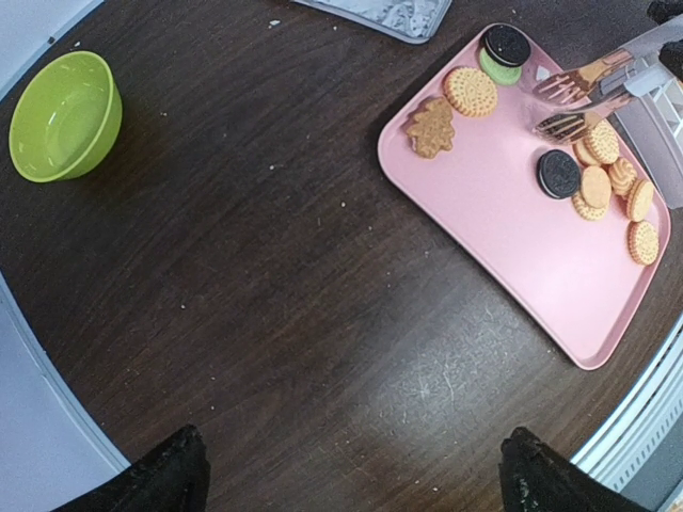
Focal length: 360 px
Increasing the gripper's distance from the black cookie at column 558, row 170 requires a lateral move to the left.
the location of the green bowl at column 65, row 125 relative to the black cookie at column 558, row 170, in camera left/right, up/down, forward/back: 0.45m to the left, 0.04m up and 0.04m back
